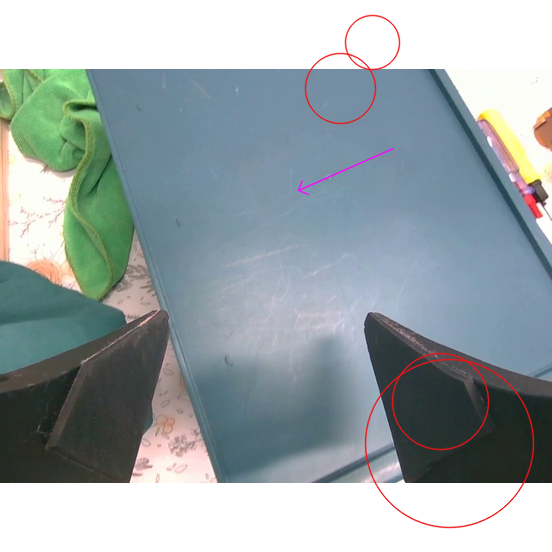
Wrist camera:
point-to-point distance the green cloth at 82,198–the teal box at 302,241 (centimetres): 25
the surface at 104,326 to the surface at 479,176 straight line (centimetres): 26
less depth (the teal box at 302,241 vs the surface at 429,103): teal box at 302,241
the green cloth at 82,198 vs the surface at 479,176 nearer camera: surface at 479,176
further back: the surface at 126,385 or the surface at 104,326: surface at 104,326
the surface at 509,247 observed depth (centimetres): 20
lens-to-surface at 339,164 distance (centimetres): 21
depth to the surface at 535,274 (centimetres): 20
